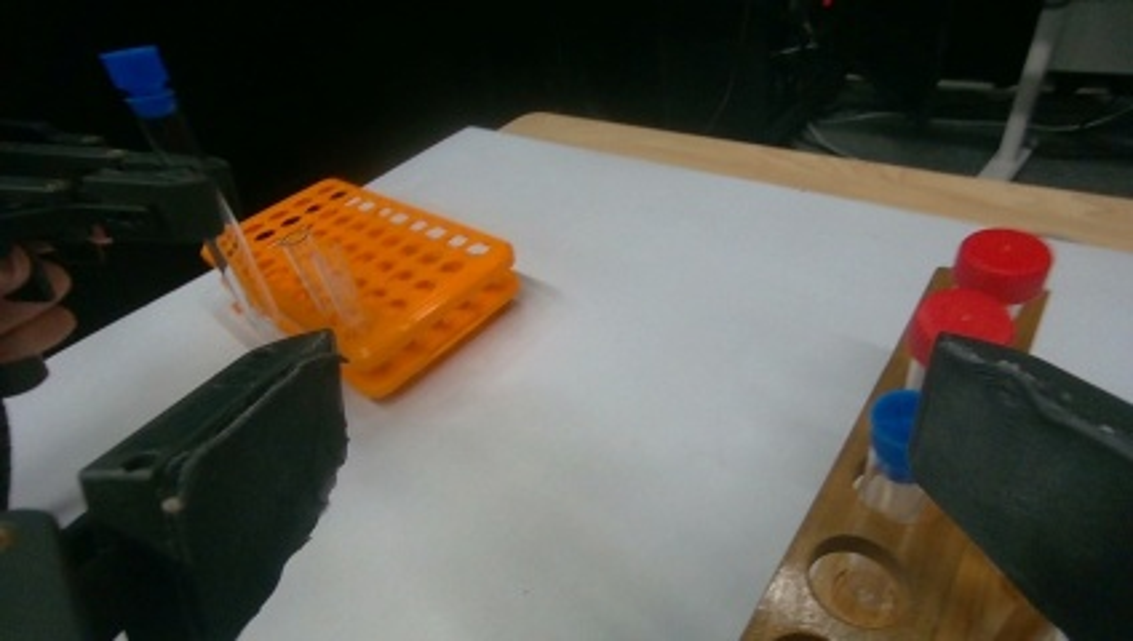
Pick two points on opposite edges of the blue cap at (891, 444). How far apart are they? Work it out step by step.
Physical size ≈ 2.0 cm
Edges: (889, 475), (895, 390)
Size in the image = sqrt((895 - 889)^2 + (475 - 390)^2) = 85 px
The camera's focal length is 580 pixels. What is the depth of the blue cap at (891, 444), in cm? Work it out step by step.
Depth = focal length * physical size / size in the image = 580 * 2.0 / 85 = 13.6 cm
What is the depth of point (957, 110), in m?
1.767
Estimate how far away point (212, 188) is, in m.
0.208
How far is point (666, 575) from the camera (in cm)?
23.6
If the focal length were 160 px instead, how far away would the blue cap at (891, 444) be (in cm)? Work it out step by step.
Depth = focal length * physical size / size in the image = 160 * 2.0 / 85 = 3.8 cm
